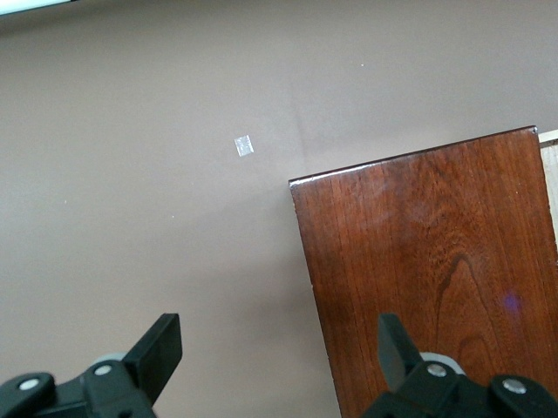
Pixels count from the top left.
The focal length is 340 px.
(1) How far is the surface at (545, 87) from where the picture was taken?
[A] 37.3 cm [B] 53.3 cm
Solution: [B]
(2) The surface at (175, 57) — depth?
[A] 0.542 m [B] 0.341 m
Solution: [A]
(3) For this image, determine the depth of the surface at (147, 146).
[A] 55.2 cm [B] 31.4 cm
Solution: [A]
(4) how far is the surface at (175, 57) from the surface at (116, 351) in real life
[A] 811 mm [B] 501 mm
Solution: [B]
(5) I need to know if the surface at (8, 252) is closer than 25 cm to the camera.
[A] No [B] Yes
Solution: [A]
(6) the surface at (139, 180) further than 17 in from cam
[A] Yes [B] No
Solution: [A]
